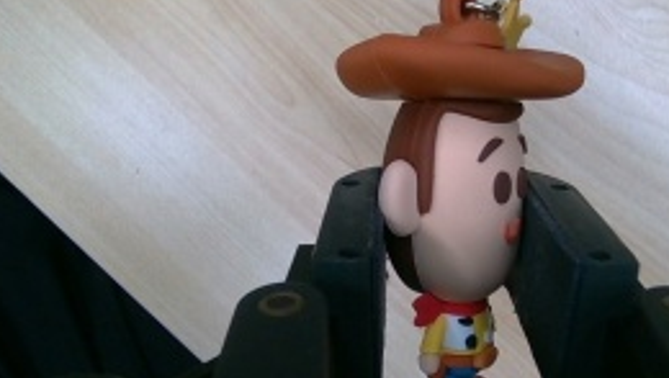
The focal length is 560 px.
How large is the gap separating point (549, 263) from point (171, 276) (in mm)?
260

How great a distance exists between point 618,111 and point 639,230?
6.0cm

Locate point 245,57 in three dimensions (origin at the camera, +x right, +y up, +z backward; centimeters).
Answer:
(-4.5, 6.8, -30.1)

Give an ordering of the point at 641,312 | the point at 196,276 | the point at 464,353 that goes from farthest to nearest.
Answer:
the point at 196,276 → the point at 464,353 → the point at 641,312

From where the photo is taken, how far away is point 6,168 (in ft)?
1.069

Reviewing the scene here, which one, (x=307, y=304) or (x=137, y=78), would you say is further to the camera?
(x=137, y=78)

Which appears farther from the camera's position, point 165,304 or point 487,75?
point 165,304

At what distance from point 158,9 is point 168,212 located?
107mm

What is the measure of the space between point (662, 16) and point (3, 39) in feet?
1.134

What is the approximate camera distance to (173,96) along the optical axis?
0.308 meters

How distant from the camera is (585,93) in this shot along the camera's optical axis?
0.268m

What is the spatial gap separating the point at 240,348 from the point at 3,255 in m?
0.382

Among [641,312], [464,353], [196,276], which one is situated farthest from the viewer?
[196,276]

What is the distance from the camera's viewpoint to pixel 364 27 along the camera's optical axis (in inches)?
11.36

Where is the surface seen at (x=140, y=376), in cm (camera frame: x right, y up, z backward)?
(-12.2, -12.0, -37.0)

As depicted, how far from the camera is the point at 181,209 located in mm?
308

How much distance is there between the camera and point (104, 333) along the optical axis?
14.83 inches

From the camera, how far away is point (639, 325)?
0.218 ft

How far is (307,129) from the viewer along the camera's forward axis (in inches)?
11.61

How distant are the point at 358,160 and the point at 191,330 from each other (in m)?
0.127

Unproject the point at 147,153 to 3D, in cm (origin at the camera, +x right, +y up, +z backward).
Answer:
(-9.7, 1.9, -31.1)

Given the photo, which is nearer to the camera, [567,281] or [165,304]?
[567,281]

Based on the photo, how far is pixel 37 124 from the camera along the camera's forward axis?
1.059 ft
